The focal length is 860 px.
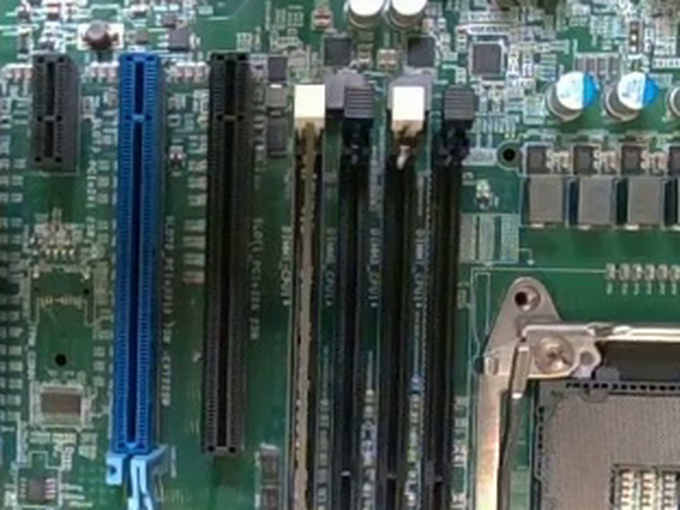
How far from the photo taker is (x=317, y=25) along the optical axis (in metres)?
0.204

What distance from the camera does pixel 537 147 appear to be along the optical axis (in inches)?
8.02

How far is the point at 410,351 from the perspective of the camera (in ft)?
0.651

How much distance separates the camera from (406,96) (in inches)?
7.29

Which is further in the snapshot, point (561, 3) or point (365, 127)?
point (561, 3)

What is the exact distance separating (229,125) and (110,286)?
0.047m

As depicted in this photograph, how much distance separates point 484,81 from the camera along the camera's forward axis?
20.5cm

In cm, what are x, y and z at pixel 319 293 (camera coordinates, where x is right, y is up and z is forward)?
(-0.5, -0.9, 19.9)

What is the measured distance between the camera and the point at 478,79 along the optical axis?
0.205 metres

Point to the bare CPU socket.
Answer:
[654,504]

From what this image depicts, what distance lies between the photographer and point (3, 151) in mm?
200

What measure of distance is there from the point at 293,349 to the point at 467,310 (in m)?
0.041

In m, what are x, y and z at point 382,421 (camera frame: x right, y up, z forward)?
(0.009, -0.038, 0.197)

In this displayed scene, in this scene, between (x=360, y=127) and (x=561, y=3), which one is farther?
(x=561, y=3)

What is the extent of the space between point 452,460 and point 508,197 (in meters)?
0.061

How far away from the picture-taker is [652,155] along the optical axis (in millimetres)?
205

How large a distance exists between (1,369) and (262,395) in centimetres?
6.4
